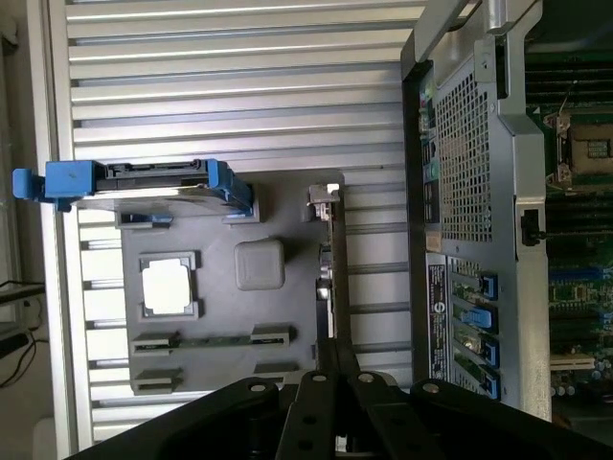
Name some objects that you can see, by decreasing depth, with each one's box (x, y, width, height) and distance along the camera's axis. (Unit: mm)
gray plastic tray: [122, 171, 220, 220], 365 mm
green motherboard: [527, 55, 86, 349], 348 mm
gray square plastic block: [235, 239, 49, 52], 224 mm

